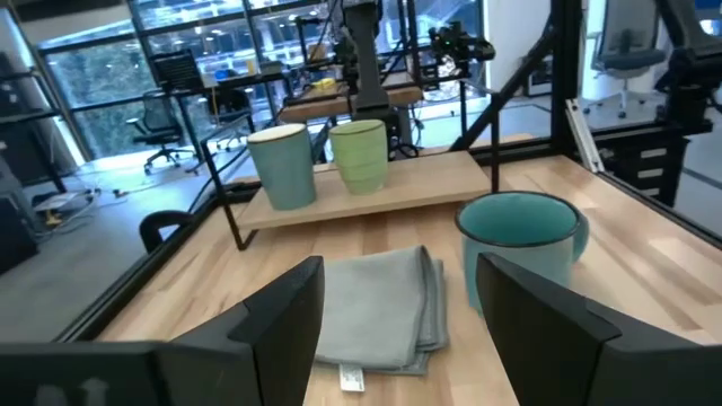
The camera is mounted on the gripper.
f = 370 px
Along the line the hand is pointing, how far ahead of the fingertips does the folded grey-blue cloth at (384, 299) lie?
The forward offset of the folded grey-blue cloth at (384, 299) from the gripper's fingertips along the approach axis is 23.7 cm.
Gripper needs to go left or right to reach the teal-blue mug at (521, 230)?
Relative to the gripper, the teal-blue mug at (521, 230) is on the right.
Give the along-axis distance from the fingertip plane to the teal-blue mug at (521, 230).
The teal-blue mug at (521, 230) lies ahead of the gripper tips, along the gripper axis, by 25.6 cm.
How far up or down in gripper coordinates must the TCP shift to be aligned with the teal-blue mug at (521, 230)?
The up/down offset of the teal-blue mug at (521, 230) from the tool axis, in the end effector's frame, is 9.9 cm down.
